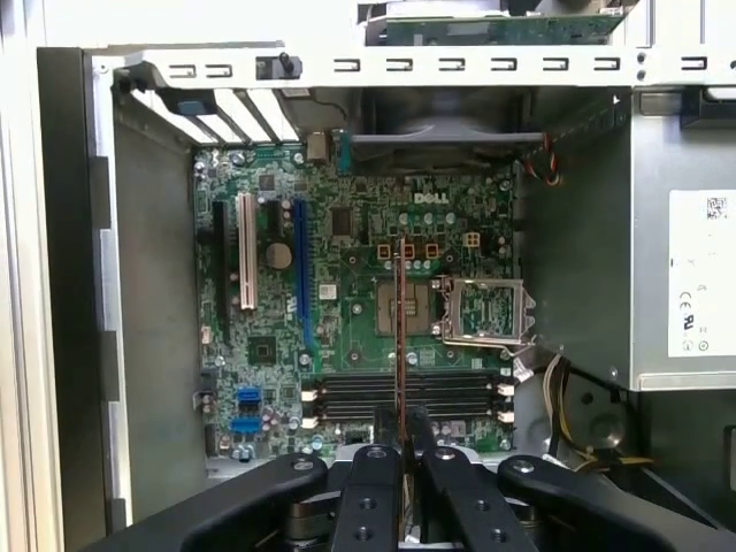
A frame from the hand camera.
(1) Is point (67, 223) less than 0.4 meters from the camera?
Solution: yes
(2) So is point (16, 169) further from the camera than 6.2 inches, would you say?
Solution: yes
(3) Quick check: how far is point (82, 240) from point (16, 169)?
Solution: about 234 millimeters
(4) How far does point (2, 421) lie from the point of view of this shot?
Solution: about 363 millimeters
